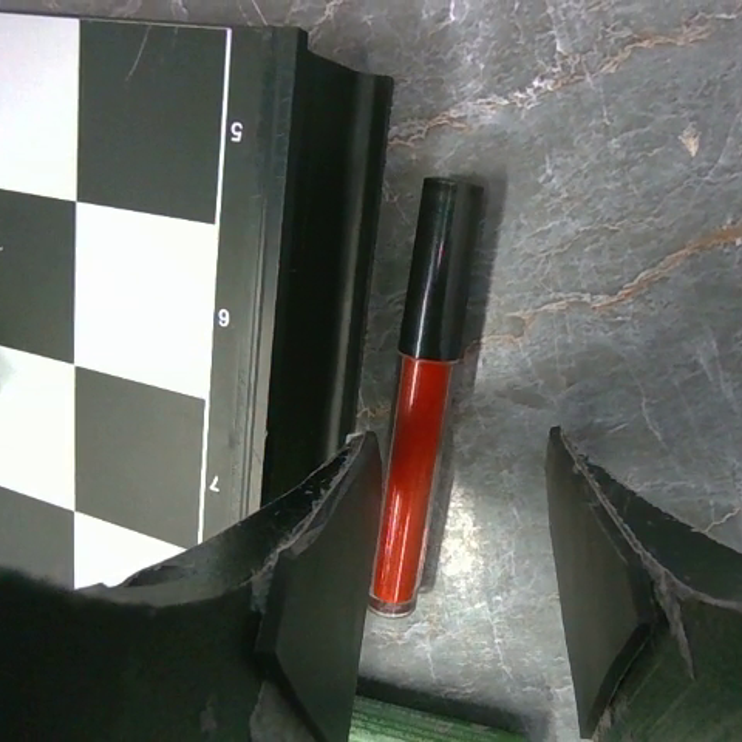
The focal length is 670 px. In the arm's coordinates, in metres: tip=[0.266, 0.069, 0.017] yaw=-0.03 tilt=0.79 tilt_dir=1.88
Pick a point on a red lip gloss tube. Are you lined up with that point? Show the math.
Red lip gloss tube: pixel (452, 197)
Going straight down, the gripper lands at: (476, 437)
Gap right in the image ≈ -0.001 m
Gap up in the image ≈ 0.055 m
Image right, in the arm's axes = (cos(yaw), sin(yaw)) = (cos(-0.03), sin(-0.03)) = (1.000, -0.030)
Image up, in the arm's axes = (-sin(yaw), cos(yaw)) = (0.030, 1.000)
Move = gap right × image right + gap up × image up = -0.001 × (1.000, -0.030) + 0.055 × (0.030, 1.000) = (0.001, 0.055) m
Goal = tip + move = (0.266, 0.069) + (0.001, 0.055) = (0.267, 0.124) m
Length of the move = √(0.001² + 0.055²) = 0.055 m
Lined up (within 0.02 m)? 0.055 ≥ 0.02, so no
